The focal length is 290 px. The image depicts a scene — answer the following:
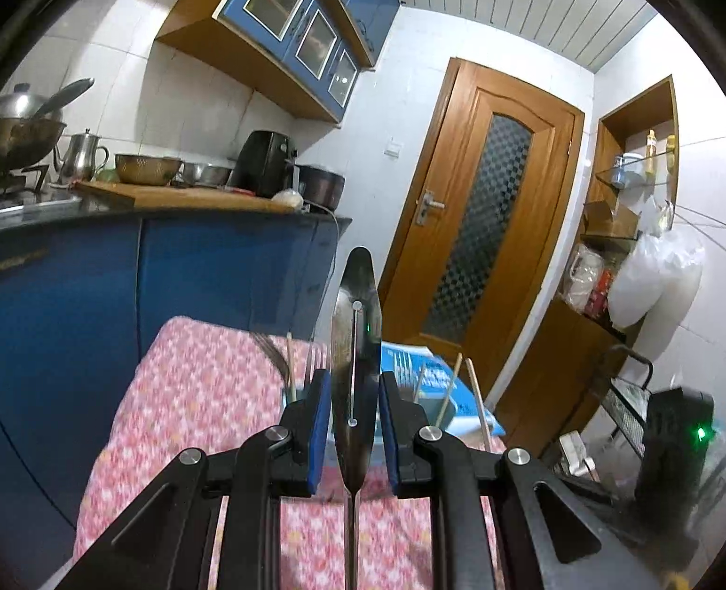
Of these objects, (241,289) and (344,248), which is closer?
(241,289)

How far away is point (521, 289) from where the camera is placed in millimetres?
1440

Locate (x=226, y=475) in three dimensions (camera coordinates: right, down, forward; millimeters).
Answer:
(-38, 49, 62)

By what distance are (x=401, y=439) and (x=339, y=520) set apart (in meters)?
0.236

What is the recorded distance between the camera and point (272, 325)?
3.818 ft

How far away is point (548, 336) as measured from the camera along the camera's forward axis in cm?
122.1

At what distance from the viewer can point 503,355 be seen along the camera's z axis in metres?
1.540

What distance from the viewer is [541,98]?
113.4 cm

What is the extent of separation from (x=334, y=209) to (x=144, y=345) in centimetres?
119.8

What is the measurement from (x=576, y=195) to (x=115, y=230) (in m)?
1.928

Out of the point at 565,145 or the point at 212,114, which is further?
the point at 565,145

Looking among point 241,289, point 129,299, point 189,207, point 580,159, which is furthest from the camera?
point 580,159

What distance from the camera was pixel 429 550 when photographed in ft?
0.669

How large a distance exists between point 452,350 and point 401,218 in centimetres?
79.0

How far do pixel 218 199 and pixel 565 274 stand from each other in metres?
1.519

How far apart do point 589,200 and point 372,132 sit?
125.2 cm

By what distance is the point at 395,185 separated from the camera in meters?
1.505

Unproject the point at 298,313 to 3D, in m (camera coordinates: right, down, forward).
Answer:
(-0.317, 0.089, 1.393)

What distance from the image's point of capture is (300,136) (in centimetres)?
153.8

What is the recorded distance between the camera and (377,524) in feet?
0.753

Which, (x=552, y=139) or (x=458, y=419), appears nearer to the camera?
(x=458, y=419)

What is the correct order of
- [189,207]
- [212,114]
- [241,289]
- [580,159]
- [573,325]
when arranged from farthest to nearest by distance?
[580,159] → [573,325] → [212,114] → [241,289] → [189,207]

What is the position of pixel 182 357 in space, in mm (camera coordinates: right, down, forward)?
(-278, 93, 375)
